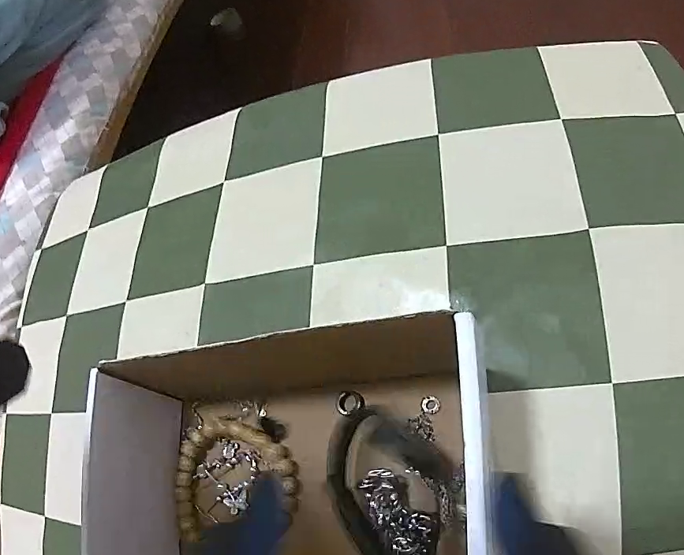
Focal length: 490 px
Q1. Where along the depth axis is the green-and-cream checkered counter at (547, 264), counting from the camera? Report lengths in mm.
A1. 229 millimetres

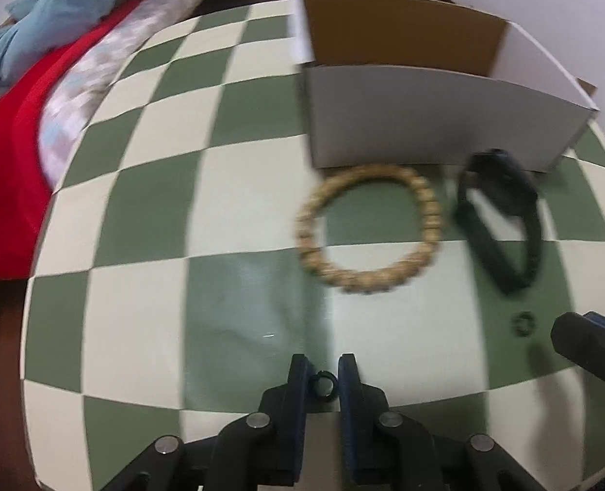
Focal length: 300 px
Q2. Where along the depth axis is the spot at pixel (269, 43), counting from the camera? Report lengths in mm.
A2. 251 millimetres

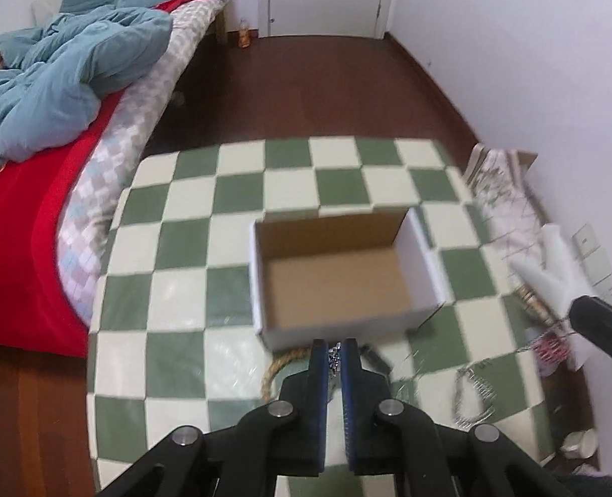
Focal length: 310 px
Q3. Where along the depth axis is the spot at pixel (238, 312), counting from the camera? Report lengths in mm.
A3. 343 millimetres

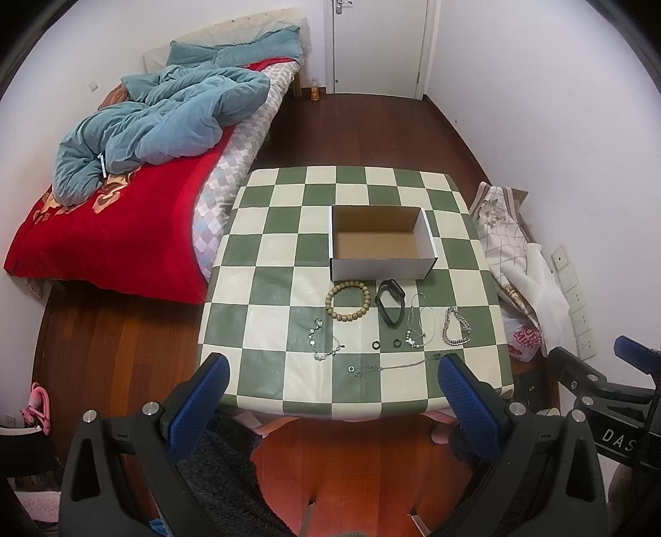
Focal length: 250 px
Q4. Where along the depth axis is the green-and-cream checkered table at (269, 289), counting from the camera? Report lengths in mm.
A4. 450 millimetres

